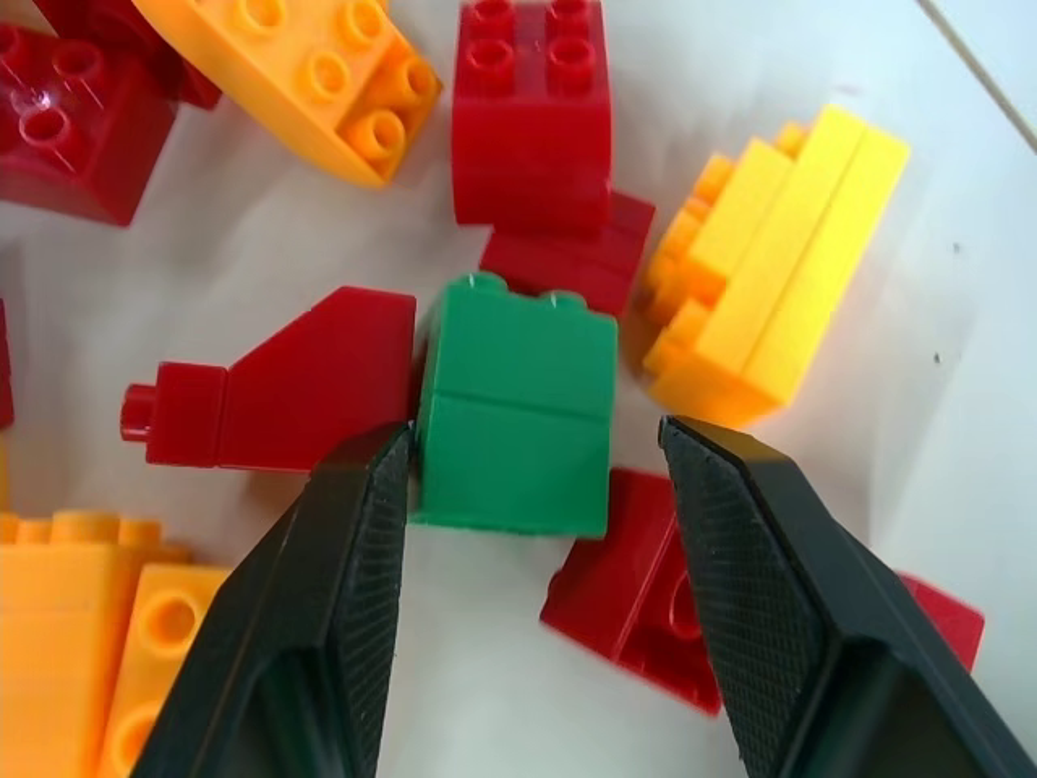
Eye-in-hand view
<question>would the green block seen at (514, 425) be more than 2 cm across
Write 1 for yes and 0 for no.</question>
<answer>1</answer>
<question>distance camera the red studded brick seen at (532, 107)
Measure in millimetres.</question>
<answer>110 mm</answer>
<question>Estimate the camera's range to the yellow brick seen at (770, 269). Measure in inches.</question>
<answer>4.2 in</answer>
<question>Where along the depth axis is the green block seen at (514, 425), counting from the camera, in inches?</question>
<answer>4.0 in</answer>
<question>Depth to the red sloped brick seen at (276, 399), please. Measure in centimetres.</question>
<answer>10.0 cm</answer>
